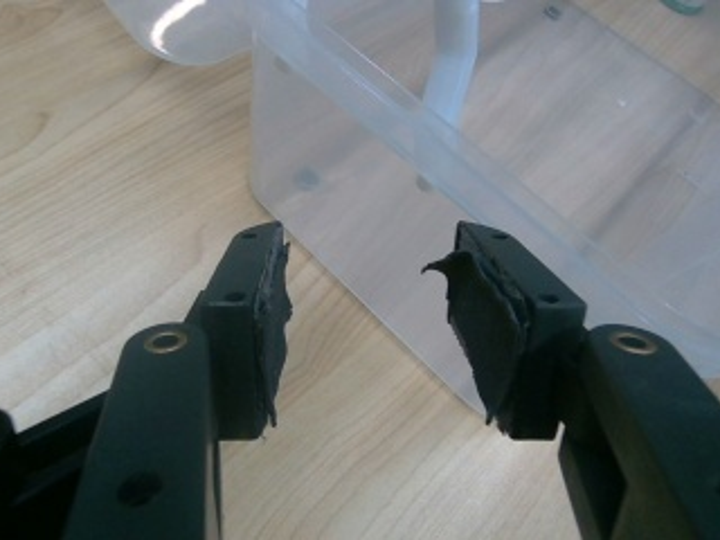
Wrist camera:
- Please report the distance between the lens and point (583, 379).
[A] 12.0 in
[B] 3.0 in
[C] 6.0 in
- [B] 3.0 in
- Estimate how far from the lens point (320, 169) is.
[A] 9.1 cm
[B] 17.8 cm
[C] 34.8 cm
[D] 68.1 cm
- [B] 17.8 cm
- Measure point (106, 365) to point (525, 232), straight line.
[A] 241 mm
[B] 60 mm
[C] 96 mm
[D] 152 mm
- [D] 152 mm
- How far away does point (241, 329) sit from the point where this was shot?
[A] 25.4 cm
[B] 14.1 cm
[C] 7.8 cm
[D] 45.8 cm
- [C] 7.8 cm
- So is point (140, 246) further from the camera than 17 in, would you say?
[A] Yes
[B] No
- [B] No
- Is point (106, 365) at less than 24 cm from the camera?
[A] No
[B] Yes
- [B] Yes
